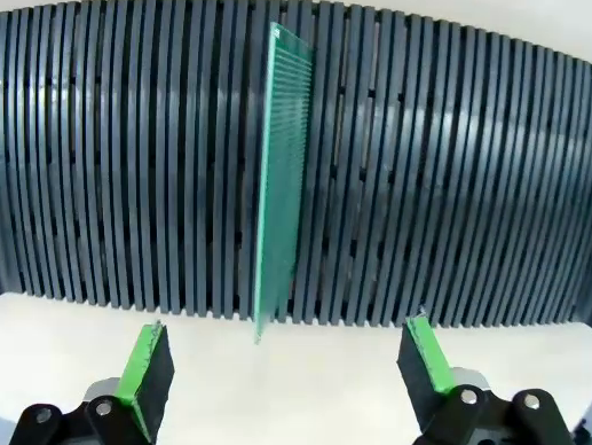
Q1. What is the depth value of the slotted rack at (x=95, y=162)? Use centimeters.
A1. 20.4 centimeters

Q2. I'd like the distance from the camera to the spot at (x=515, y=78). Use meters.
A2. 0.199 meters

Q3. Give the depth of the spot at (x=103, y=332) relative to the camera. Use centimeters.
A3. 24.6 centimeters

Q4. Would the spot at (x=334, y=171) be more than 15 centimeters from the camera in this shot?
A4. yep

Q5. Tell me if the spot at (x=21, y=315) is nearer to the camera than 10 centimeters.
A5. nope

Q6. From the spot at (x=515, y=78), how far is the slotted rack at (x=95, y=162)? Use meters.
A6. 0.236 meters

